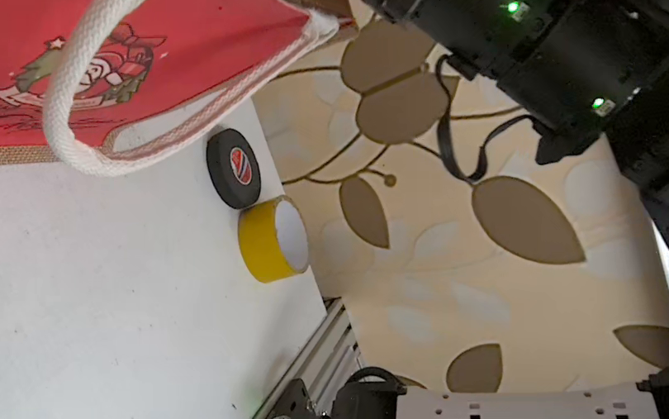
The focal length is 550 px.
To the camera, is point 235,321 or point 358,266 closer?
point 235,321

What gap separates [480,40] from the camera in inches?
12.55

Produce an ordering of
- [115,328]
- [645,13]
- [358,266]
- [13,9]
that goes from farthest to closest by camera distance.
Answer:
[358,266] → [115,328] → [645,13] → [13,9]

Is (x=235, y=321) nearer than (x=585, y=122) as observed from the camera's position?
No

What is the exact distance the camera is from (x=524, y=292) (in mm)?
797

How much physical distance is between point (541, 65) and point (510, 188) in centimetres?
47.5

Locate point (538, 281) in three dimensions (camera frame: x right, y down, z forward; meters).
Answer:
(0.255, 0.093, 0.790)

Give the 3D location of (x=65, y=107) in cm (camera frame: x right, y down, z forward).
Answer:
(-12.0, -4.3, 23.2)

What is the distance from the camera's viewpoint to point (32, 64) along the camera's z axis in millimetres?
269

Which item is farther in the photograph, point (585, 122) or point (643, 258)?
point (643, 258)

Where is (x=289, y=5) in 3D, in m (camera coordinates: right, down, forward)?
(-0.025, -0.094, 0.287)

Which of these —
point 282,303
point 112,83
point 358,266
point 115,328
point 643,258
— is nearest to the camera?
point 112,83

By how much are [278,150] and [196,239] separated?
0.31 meters

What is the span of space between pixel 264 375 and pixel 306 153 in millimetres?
339

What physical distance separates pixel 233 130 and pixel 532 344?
487mm

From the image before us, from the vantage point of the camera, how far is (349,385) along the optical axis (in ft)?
1.85

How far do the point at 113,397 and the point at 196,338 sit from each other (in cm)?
12.5

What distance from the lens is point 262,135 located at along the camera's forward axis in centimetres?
75.9

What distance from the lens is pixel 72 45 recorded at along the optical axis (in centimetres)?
21.1

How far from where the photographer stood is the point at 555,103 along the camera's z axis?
321mm

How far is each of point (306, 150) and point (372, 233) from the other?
148mm

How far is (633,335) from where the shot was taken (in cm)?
77.2

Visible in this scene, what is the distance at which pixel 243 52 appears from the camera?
34.2 cm
